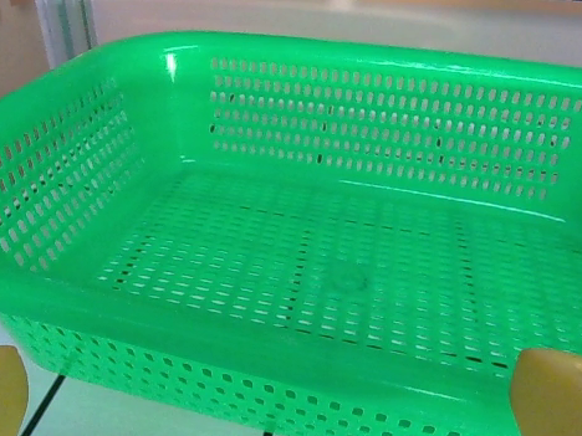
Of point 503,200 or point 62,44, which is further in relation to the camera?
point 62,44

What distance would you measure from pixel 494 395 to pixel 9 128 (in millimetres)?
228

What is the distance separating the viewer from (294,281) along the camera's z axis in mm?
279

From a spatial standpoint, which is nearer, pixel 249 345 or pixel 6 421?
pixel 6 421

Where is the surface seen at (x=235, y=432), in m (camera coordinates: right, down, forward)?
(-0.024, 0.091, 0.210)

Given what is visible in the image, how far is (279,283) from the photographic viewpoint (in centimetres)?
27.6

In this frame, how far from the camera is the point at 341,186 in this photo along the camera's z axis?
0.356m

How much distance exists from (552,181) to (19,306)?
32.5 cm

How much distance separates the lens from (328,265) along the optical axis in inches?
11.45

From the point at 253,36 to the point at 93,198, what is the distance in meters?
0.157

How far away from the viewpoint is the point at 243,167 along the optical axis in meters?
0.367

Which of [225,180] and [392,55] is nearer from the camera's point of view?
[392,55]

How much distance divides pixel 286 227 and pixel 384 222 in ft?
0.212

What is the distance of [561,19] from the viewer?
0.424m

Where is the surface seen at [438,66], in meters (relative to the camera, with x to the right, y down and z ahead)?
(0.096, -0.099, 0.321)

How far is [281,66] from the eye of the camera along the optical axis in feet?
1.110

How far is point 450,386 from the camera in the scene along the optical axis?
138mm

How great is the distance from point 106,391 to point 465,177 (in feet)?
0.867

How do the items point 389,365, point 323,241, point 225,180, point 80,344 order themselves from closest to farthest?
point 389,365 < point 80,344 < point 323,241 < point 225,180

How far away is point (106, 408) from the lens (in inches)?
8.43

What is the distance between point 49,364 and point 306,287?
0.441ft

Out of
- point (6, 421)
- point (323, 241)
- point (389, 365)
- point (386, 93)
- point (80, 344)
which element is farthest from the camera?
point (386, 93)

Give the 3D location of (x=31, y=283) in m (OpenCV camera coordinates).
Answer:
(-0.080, 0.020, 0.148)
